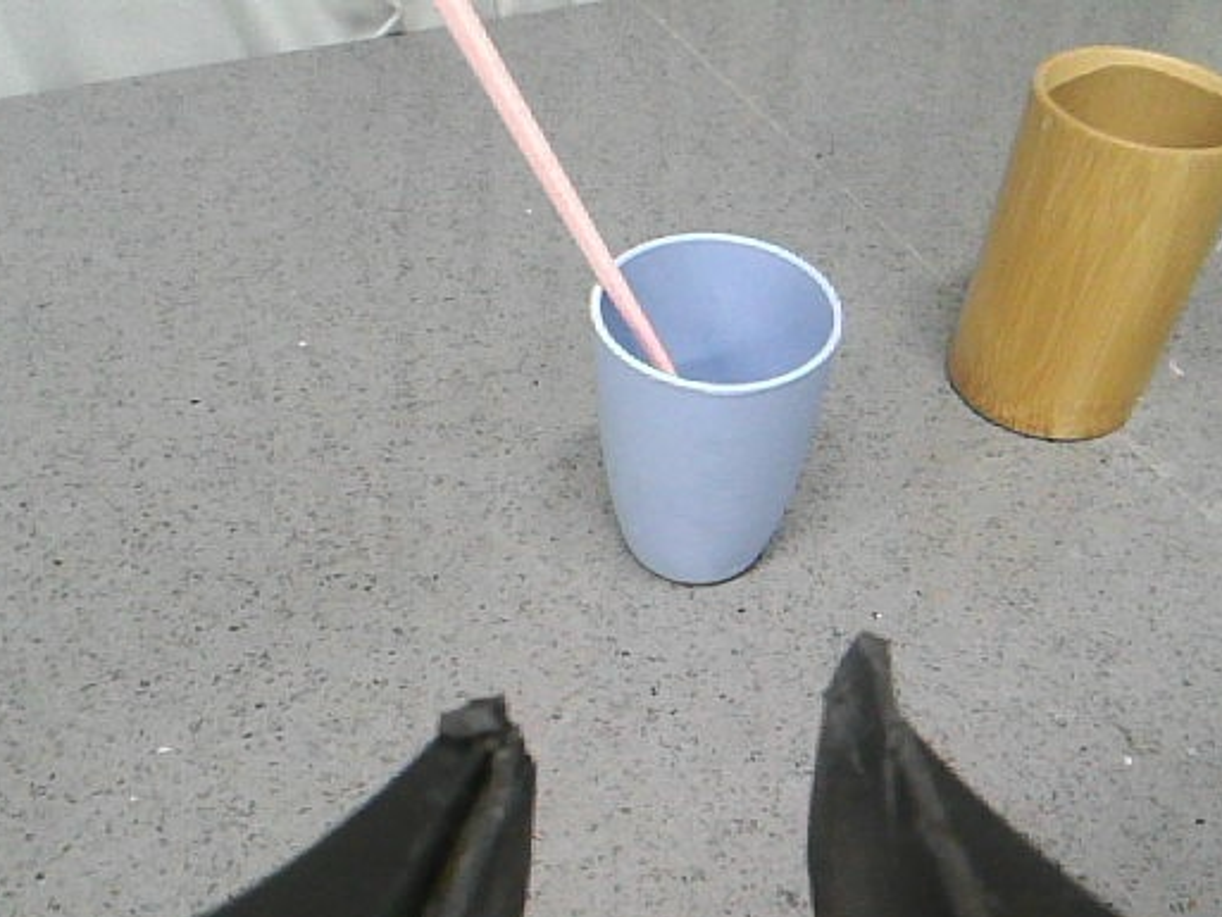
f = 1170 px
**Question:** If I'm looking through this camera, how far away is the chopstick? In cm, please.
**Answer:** 33.4

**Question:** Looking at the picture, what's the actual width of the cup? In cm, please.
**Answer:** 7.1

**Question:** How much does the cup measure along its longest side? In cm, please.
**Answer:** 11.7

